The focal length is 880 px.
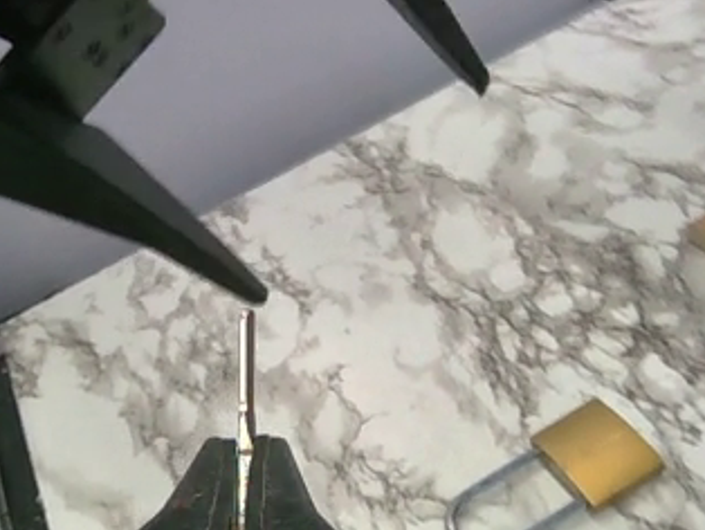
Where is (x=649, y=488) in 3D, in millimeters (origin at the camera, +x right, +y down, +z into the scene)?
(156, 117, 465)

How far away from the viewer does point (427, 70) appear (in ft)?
2.869

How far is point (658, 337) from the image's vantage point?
1.776 ft

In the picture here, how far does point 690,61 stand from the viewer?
75.0cm

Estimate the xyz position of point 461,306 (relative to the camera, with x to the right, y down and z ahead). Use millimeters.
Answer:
(73, 29, 607)

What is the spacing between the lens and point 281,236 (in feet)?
2.367

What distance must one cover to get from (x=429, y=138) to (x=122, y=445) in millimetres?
368

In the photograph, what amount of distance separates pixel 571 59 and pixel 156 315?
16.71 inches

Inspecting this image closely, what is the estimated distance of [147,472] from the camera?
0.565m

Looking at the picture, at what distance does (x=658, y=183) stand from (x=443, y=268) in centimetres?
16.3

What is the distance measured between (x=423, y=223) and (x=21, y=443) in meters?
0.343

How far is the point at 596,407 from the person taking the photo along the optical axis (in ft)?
1.623

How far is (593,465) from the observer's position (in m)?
0.468

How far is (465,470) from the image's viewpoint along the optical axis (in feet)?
1.652

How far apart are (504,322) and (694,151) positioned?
8.07 inches

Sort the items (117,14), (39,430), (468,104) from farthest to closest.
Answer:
(468,104) → (39,430) → (117,14)

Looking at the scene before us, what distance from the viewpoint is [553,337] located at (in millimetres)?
563

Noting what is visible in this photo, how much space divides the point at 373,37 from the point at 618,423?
0.471 metres

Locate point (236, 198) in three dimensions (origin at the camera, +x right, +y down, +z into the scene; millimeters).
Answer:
(-103, -58, 784)

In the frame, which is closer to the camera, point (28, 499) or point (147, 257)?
point (28, 499)

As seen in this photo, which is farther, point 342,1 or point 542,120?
point 342,1

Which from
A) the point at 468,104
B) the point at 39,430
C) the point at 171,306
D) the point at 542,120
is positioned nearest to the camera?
the point at 39,430

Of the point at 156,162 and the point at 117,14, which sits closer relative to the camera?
the point at 117,14
